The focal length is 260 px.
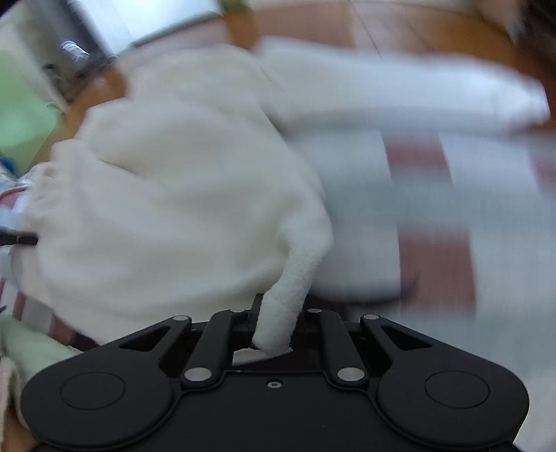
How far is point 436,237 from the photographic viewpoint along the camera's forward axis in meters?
0.184

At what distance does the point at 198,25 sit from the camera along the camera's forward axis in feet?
3.218

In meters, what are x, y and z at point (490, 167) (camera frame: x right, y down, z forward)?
(0.230, -0.081, 0.196)

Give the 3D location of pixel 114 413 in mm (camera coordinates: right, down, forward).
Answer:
(-36, 38, 42)

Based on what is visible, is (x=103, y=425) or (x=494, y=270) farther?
(x=494, y=270)

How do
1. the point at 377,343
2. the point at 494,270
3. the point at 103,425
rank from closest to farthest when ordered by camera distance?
the point at 103,425, the point at 377,343, the point at 494,270

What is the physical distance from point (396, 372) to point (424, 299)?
5.54 inches

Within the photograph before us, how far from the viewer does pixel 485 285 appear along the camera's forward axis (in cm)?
15.3

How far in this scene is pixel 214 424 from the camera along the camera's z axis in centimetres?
4.2

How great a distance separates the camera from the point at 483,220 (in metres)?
0.176

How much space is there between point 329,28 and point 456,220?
0.637 meters

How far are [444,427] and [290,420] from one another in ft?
0.113

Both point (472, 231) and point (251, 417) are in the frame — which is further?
point (472, 231)

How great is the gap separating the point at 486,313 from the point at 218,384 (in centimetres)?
19.6

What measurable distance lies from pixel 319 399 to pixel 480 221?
0.221 m

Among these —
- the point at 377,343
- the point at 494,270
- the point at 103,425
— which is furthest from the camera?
the point at 494,270

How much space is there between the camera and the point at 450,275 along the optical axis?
0.167m

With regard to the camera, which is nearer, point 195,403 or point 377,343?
point 195,403

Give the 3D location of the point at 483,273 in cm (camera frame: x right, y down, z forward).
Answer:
(16.7, 2.3, 15.7)

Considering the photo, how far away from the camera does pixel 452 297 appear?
159 mm

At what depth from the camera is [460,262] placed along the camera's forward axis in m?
0.168

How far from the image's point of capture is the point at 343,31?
0.480 m
